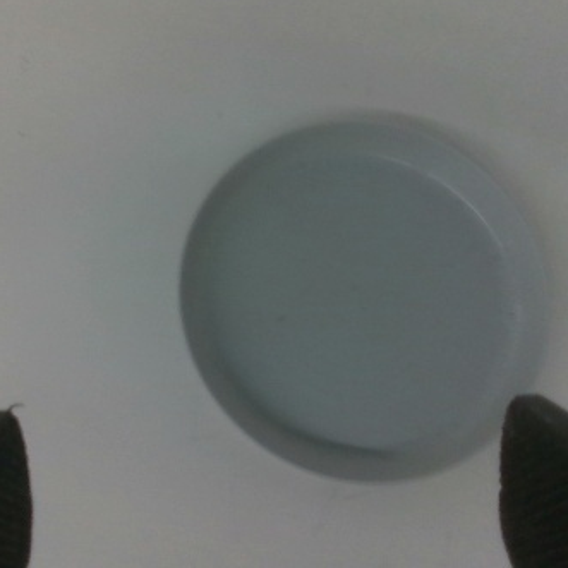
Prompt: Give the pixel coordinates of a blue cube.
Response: There isn't a blue cube in this view.

Prompt: I need the width of the grey bowl at (364, 296).
Response: The real-world width of the grey bowl at (364, 296) is close to 7.3 in.

